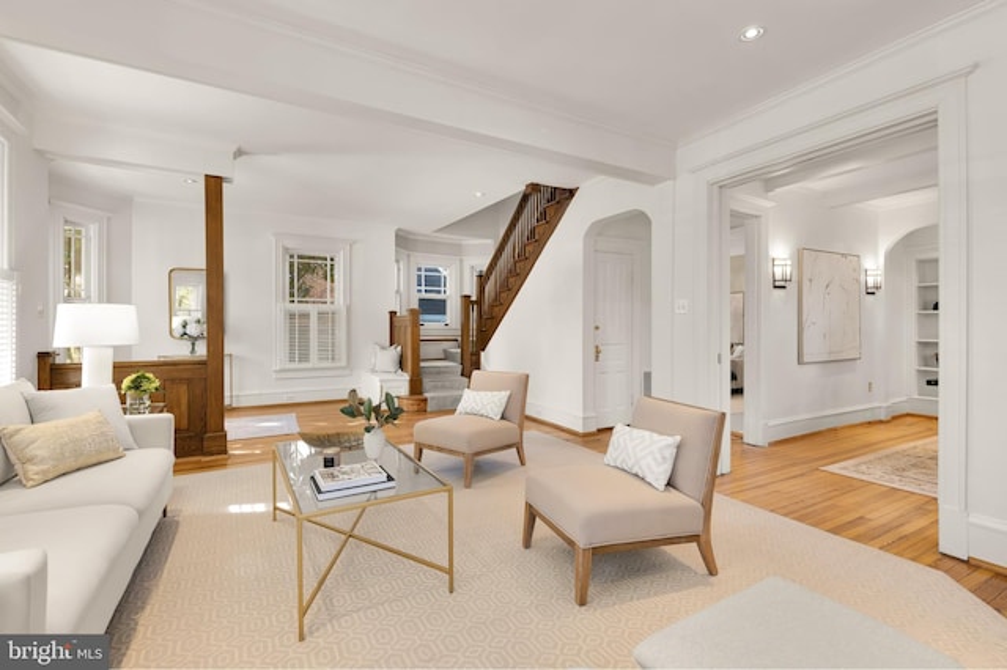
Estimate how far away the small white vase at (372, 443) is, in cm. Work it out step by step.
Endpoints: (374, 427), (374, 460)
Actual size: about 17.2 cm
Size in pixels = 460 - 427 = 33 px
Focal length: about 490 px
Distance from the camera = focal length * actual size / size in pixels = 490 * 17.2 / 33 = 255.4 cm
